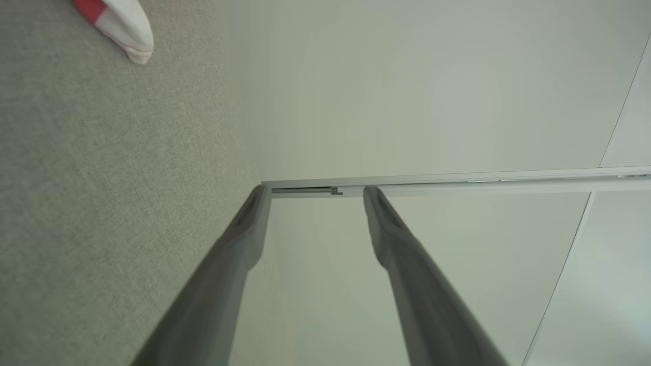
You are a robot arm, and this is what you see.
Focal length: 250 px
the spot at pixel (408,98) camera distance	0.65 metres.
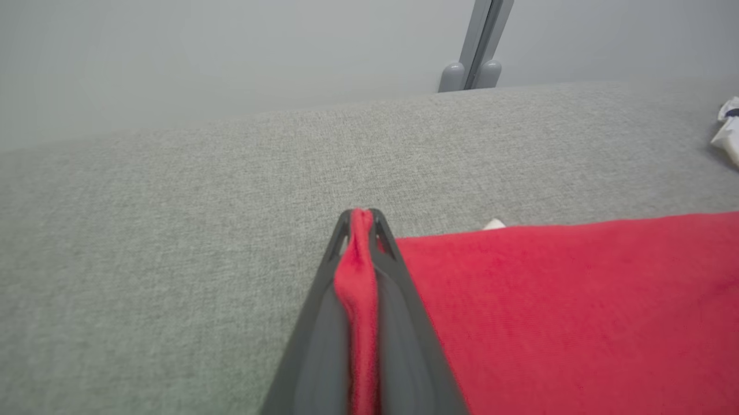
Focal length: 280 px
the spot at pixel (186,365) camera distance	0.10 metres.
